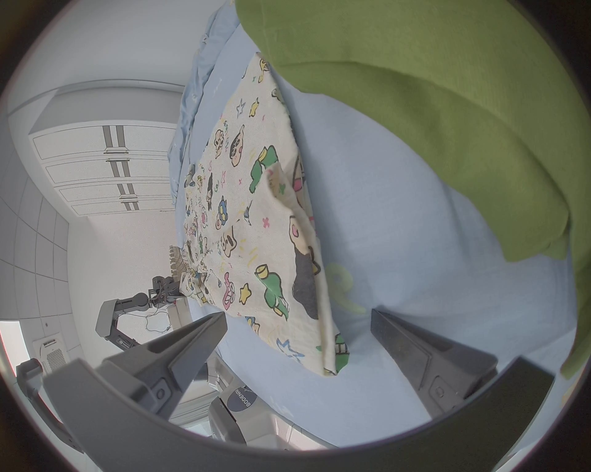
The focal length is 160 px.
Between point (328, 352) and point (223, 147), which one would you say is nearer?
point (328, 352)

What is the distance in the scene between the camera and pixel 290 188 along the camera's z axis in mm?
93

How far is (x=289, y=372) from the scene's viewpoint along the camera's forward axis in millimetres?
138

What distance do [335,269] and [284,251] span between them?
3.4 centimetres

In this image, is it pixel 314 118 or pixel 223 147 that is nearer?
pixel 314 118

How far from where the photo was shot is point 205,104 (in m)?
0.347

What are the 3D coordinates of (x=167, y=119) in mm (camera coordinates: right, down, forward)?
(-995, -914, 853)

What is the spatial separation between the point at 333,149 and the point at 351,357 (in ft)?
0.428

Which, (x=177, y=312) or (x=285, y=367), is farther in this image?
(x=177, y=312)

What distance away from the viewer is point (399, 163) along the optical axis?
2.39 inches

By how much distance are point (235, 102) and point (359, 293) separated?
272mm

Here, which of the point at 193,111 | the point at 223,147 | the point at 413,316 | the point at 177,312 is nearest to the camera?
the point at 413,316

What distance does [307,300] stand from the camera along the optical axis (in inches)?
3.16

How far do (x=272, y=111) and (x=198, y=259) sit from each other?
351 millimetres

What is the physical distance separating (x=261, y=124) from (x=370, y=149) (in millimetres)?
111

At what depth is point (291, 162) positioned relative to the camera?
0.100 m

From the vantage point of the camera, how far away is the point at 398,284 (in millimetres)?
66

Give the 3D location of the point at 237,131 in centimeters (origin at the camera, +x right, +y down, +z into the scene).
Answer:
(-7.3, -13.4, 17.6)

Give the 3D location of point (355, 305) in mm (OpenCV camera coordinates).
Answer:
(35, 40, 83)

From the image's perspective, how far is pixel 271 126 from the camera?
0.118 metres

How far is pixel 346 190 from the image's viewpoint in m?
0.082

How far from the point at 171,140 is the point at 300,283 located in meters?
1.653

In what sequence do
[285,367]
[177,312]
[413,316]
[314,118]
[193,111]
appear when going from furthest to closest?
[177,312]
[193,111]
[285,367]
[314,118]
[413,316]
